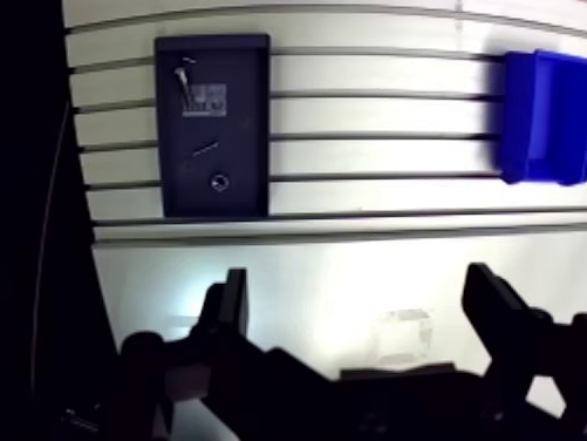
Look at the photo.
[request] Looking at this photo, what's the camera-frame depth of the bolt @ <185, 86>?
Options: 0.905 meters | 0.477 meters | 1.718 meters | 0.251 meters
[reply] 0.477 meters
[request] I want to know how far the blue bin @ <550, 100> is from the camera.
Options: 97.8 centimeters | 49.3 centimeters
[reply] 49.3 centimeters
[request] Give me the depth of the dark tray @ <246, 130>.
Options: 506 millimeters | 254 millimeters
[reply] 506 millimeters
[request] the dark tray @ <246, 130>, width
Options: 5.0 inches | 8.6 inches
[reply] 5.0 inches
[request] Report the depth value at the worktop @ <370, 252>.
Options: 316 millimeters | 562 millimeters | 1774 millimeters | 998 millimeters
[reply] 562 millimeters
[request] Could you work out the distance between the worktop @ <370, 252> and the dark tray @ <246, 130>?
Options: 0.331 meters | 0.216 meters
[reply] 0.216 meters
